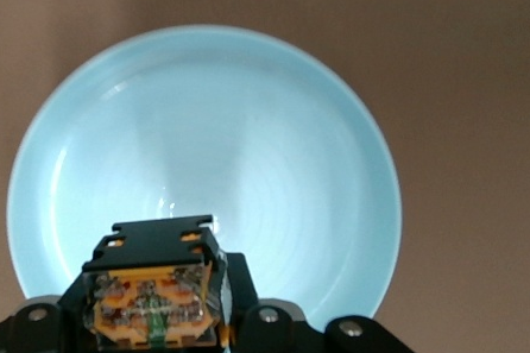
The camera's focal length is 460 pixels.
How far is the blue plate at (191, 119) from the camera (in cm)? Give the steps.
Actual size ≈ 17.8 cm
Edge pixels: (19, 150), (398, 191)
Size in the image = √((398 − 19)² + (191 − 150)²) = 381 px
Depth = focal length × actual size / size in the image = 460 × 17.8 / 381 = 21.5 cm
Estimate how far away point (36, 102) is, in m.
0.23
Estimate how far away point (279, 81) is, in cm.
21.9
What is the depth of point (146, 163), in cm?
22.7
